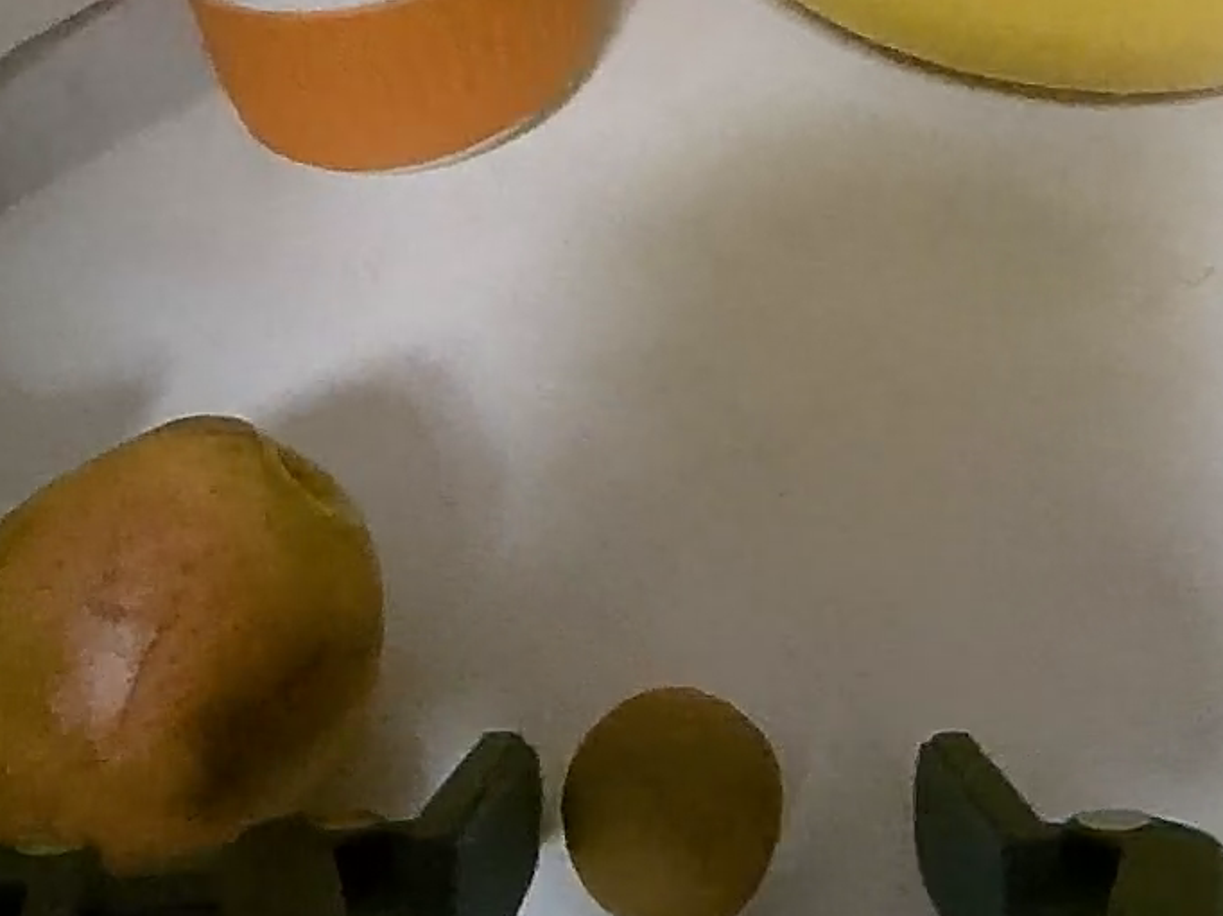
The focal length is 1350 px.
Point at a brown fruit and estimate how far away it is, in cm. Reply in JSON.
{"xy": [158, 651], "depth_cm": 13.9}
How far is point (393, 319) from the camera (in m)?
0.230
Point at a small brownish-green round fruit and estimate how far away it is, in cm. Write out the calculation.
Pixel: (676, 780)
Opposite edges: (571, 768), (772, 854)
Apparent span = √((772 − 571)² + (854 − 768)²) = 219 px
Actual span ≈ 2.6 cm
Depth = focal length × actual span ÷ apparent span = 1350 × 2.6 ÷ 219 = 16.0 cm
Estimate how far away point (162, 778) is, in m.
0.141
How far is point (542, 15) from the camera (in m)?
0.239
